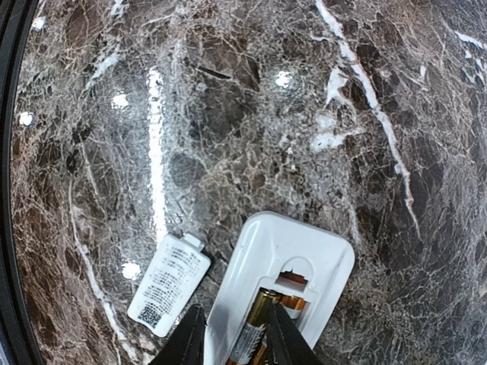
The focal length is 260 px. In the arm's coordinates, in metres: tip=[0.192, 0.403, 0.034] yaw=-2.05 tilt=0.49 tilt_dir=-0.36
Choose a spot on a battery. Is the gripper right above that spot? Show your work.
Battery: at (249, 338)
Spot straight below the gripper: (237, 315)
Gap right in the image ~ 0.005 m
Gap up in the image ~ -0.012 m
Image right, in the arm's axes = (cos(yaw), sin(yaw)) = (cos(-2.05), sin(-2.05)) = (-0.461, -0.887)
Image up, in the arm's axes = (-sin(yaw), cos(yaw)) = (0.887, -0.461)
Move = gap right * image right + gap up * image up = 0.005 * (-0.461, -0.887) + (-0.012) * (0.887, -0.461) = (-0.013, 0.001) m
Goal = tip + move = (0.192, 0.403) + (-0.013, 0.001) = (0.179, 0.404) m
Length of the move = sqrt((-0.013)**2 + 0.001**2) = 0.013 m
Lined up (within 0.02 m)? 0.013 < 0.02, so yes
